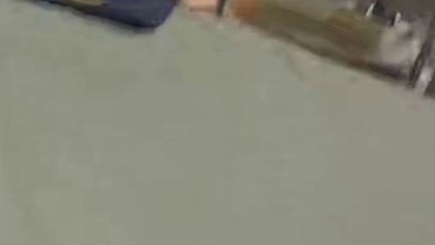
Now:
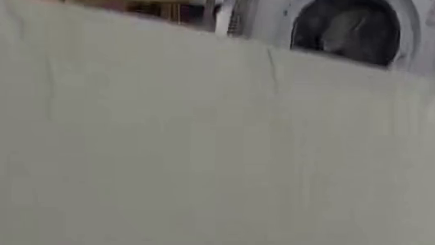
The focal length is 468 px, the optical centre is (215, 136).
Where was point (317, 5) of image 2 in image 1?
out of view
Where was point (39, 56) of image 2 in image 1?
[320, 101]
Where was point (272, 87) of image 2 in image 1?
out of view
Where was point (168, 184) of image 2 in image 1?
out of view
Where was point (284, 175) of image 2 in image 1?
out of view
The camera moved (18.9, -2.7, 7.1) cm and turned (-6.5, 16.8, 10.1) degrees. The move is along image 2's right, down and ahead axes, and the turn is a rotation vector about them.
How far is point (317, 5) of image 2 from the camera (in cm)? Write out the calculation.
Match in image 1: out of view, so can't triangulate
Depth by eye ≈ 131.2 cm
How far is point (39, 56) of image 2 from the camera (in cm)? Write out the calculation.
Match in image 1: (320, 101)
Lens distortion: too large to triangulate
Depth by eye ≈ 64.8 cm
